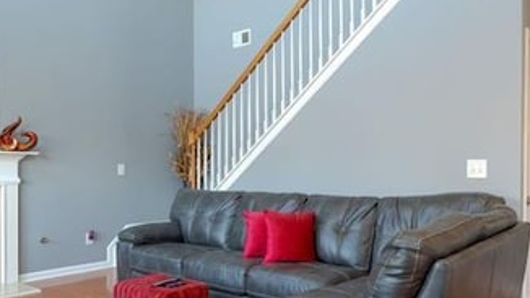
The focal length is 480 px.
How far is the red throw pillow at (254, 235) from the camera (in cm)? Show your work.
Opposite edges: (256, 210), (254, 259)
Real size ≈ 36.9 cm
Size in the image = sqrt((256 - 254)^2 + (259 - 210)^2) = 49 px
Distance from the camera = focal length * real size / size in the image = 480 * 36.9 / 49 = 361.5 cm
